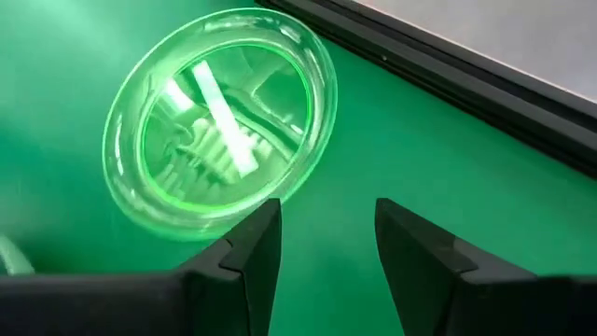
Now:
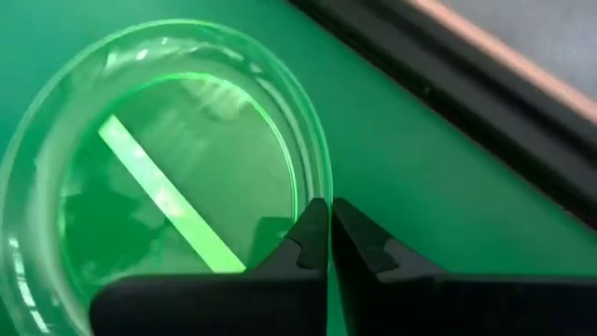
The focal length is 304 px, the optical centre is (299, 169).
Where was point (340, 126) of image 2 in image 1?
[336, 88]
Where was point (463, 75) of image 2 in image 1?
[406, 49]
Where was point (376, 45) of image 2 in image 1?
[355, 40]
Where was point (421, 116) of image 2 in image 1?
[385, 77]
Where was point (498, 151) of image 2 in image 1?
[433, 90]
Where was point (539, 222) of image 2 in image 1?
[463, 127]
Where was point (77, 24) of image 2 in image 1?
[171, 51]
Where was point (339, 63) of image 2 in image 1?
[334, 55]
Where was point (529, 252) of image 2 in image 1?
[458, 145]
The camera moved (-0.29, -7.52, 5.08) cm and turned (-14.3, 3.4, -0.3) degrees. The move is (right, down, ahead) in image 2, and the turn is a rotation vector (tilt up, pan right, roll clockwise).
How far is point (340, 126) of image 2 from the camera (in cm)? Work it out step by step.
In image 1: (336, 88)
Lens distortion: small
With the camera's turn undone = (336, 88) rotated by (14.3, -3.4, 0.3) degrees = (321, 0)
Disparity in y = 0 - 126 = -126 px
Pixels from centre = 0 - 169 = -169 px
Depth = (focal length * move down - pixels from centre * move ahead) / disparity = (304 * (-7.52) - (-169) * 5.08) / (-126) = (-2286.08 - (-858.52)) / (-126) = -1427.56 / (-126) = 11.3 cm
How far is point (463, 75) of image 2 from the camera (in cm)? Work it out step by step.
In image 1: (406, 49)
Lens distortion: small
With the camera's turn undone = (406, 49) rotated by (14.3, -3.4, 0.3) degrees = (401, -46)
Disparity in y = -46 - 75 = -121 px
Pixels from centre = -46 - 169 = -215 px
Depth = (focal length * move down - pixels from centre * move ahead) / disparity = (304 * (-7.52) - (-215) * 5.08) / (-121) = (-2286.08 - (-1092.2)) / (-121) = -1193.88 / (-121) = 9.9 cm
